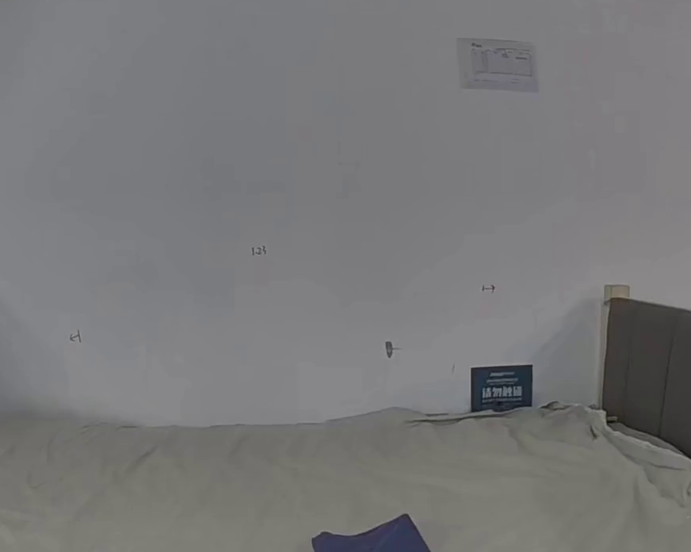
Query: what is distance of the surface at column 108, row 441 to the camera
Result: 40.9 inches.
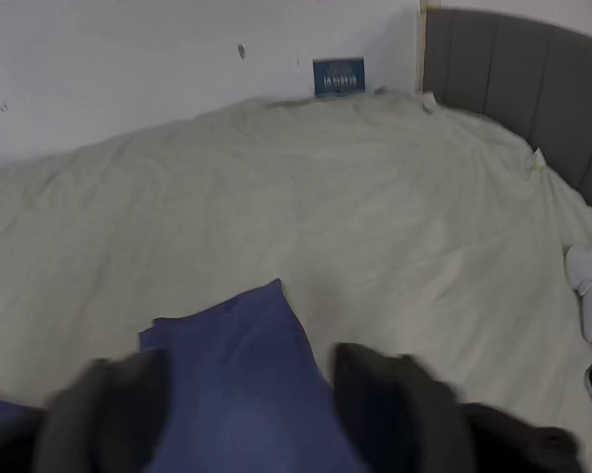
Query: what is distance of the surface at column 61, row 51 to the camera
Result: 22.5 inches.
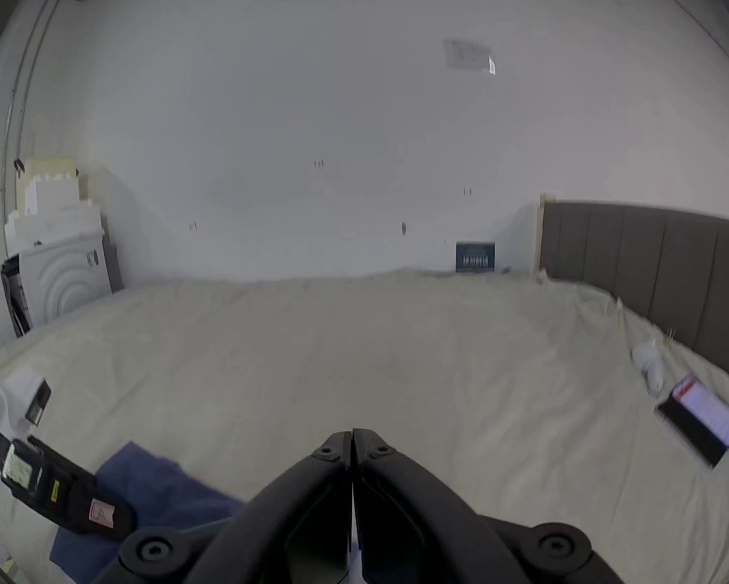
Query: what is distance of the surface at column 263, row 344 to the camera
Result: 21.4 inches.
